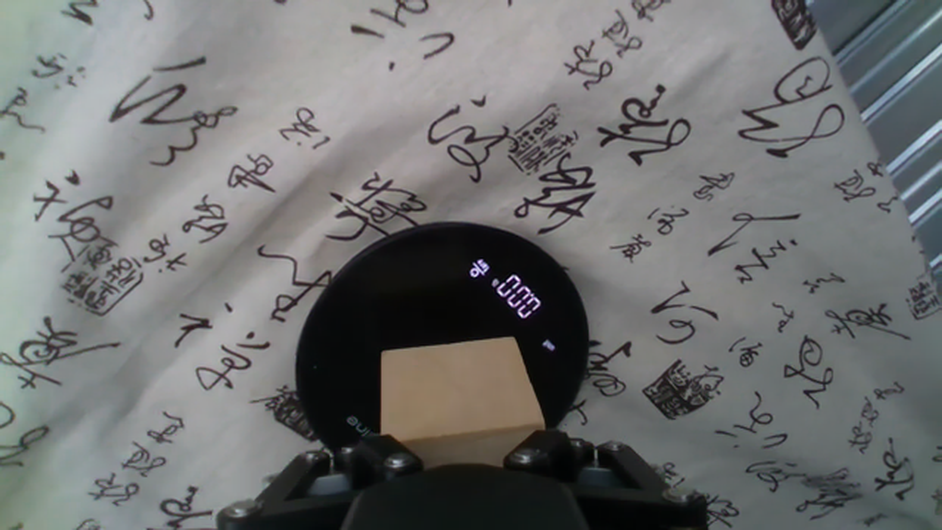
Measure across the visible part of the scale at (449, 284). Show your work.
True size ≈ 13.7 cm
Edge pixels: (299, 345), (584, 316)
Apparent size = √((584 − 299)² + (345 − 316)²) = 286 px
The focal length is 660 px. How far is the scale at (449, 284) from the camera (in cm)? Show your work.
Depth = focal length × true size / apparent size = 660 × 13.7 / 286 = 31.6 cm
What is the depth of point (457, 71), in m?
0.287
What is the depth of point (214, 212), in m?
0.288
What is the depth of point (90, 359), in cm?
30.0
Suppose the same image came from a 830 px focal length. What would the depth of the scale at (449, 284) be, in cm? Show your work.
Depth = focal length × true size / apparent size = 830 × 13.7 / 286 = 39.8 cm
